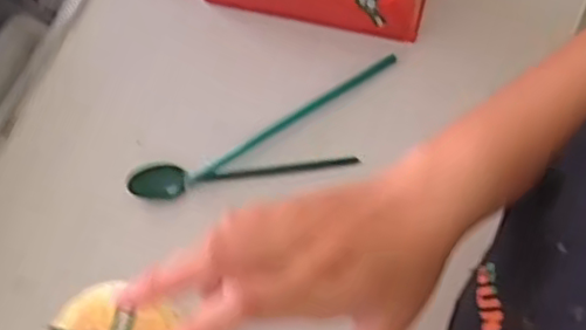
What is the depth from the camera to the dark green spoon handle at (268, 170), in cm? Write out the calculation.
Opposite edges: (195, 179), (359, 160)
Physical size across the view ≈ 14.4 cm
Apparent size = √((359 - 195)² + (179 - 160)²) = 165 px
Focal length ≈ 710 px
Distance = focal length × physical size / apparent size = 710 × 14.4 / 165 = 62.0 cm
